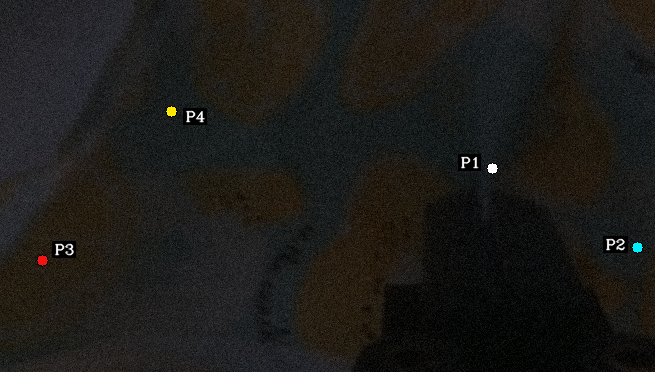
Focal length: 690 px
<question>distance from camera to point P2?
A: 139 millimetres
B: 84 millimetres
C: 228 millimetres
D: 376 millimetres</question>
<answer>A</answer>
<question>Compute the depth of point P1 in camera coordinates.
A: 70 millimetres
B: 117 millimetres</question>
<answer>B</answer>
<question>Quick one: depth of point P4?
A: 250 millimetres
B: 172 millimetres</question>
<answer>B</answer>
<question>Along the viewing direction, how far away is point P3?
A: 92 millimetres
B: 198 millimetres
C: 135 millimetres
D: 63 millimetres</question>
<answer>C</answer>
